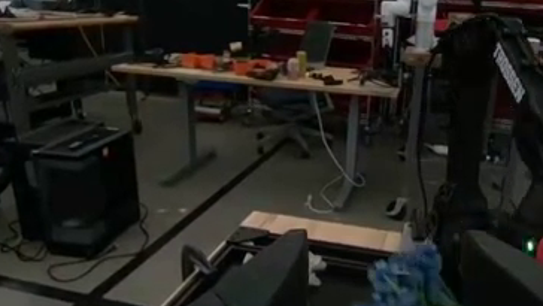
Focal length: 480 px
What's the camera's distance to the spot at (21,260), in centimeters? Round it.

259 centimeters

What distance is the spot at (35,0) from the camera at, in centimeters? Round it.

424 centimeters

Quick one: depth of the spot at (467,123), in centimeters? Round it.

67 centimeters

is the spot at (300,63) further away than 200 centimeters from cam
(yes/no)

yes

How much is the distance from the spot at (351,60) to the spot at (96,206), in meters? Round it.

2.49 meters

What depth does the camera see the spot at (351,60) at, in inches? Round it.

165 inches

